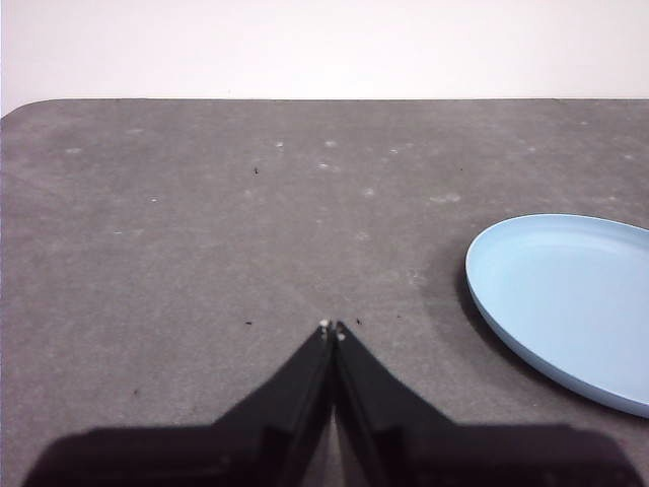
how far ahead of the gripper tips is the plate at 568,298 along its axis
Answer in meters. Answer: 0.185 meters
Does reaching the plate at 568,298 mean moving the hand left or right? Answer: right
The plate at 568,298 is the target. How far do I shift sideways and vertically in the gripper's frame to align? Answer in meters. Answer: right by 0.171 meters, down by 0.083 meters
